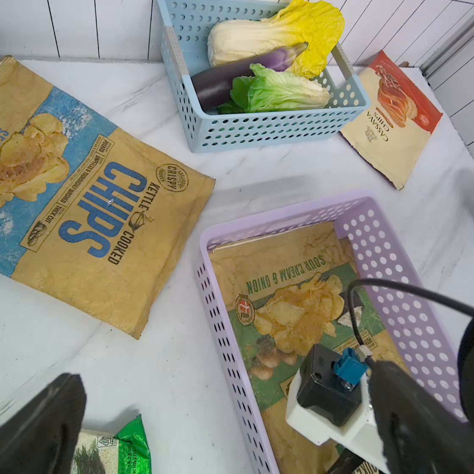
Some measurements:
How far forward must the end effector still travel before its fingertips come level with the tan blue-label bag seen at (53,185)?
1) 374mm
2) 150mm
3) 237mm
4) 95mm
3)
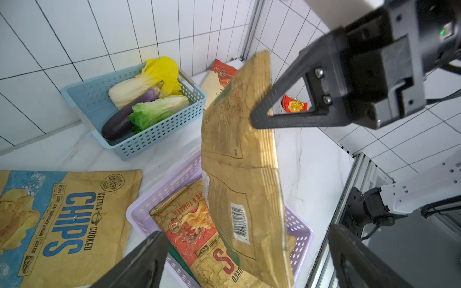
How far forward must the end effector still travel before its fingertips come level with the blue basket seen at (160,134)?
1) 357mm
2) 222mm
1)
